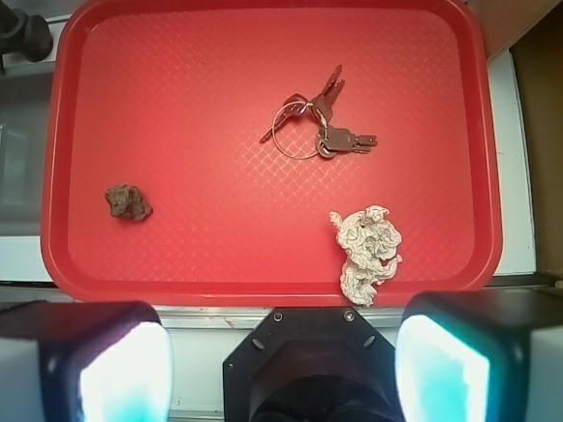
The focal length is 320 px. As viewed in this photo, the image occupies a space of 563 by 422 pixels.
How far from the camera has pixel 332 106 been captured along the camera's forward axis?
0.304 metres

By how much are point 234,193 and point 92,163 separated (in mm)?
145

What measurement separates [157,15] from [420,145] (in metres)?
0.296

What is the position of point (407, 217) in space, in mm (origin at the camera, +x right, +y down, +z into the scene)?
(115, 6, 293)

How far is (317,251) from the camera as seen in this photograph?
11.47 inches

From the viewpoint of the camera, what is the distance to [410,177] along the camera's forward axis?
29.7 centimetres

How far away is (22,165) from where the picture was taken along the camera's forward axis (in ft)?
1.017

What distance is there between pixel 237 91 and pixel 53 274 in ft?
0.798

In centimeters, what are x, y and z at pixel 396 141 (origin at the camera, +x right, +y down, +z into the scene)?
(10.8, -6.5, 30.0)

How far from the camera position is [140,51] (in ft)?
1.021

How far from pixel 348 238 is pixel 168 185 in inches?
6.82

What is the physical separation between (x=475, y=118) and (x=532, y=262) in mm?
152

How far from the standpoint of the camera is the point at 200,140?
0.995ft

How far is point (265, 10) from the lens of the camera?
1.031 ft

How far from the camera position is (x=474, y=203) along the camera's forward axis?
0.294 meters

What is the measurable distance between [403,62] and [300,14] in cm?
11.3

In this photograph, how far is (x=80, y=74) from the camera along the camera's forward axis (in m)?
0.308

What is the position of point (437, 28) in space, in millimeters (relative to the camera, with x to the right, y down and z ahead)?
(157, -183, 310)
